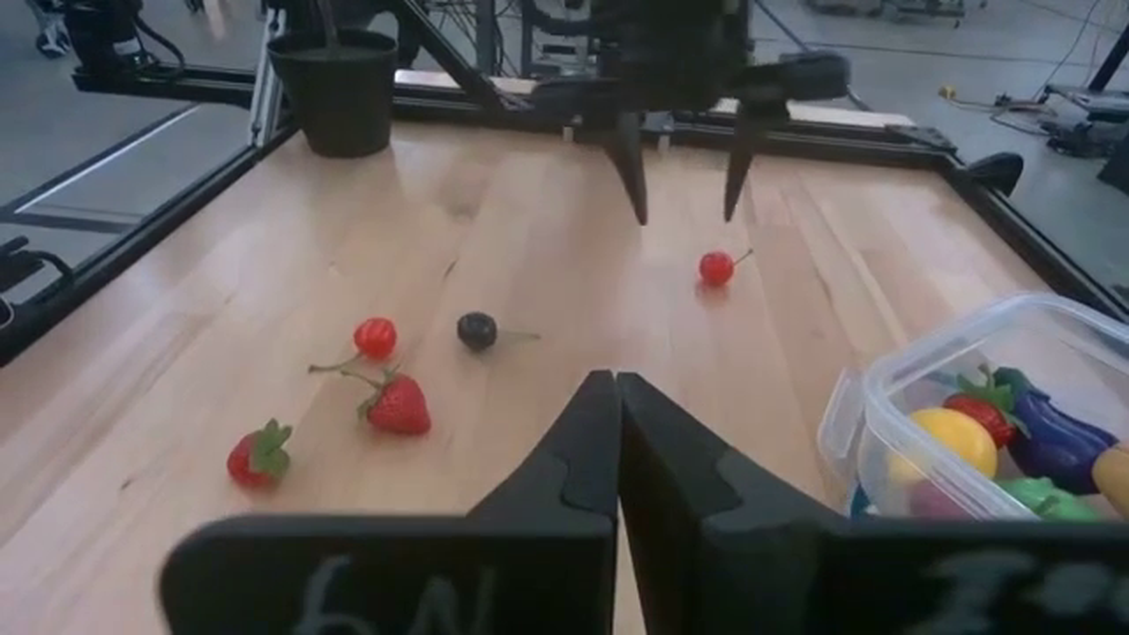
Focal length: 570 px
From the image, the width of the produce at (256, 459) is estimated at 1.1 inches.
